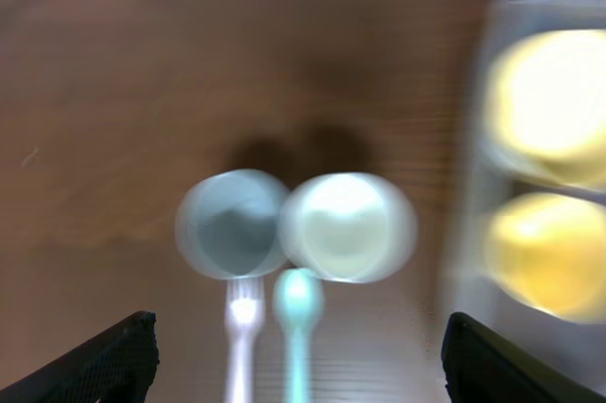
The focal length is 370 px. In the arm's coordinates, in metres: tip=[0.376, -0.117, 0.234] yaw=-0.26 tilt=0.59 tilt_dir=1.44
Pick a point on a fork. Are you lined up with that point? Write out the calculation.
Fork: pixel (244, 288)
Spot straight below the gripper: (314, 274)
Gap right in the image: about -0.063 m
Gap up in the image: about -0.015 m
Image right, in the arm's axes = (cos(yaw), sin(yaw)) = (cos(-0.26), sin(-0.26)) = (0.966, -0.257)
Image up, in the arm's axes = (-sin(yaw), cos(yaw)) = (0.257, 0.966)
Move = gap right * image right + gap up * image up = -0.063 * (0.966, -0.257) + (-0.015) * (0.257, 0.966) = (-0.065, 0.002) m
Goal = tip + move = (0.376, -0.117) + (-0.065, 0.002) = (0.311, -0.115) m
Distance to move = sqrt((-0.065)^2 + 0.002^2) = 0.065 m
Lined up (within 0.02 m)? 0.065 >= 0.02, so no
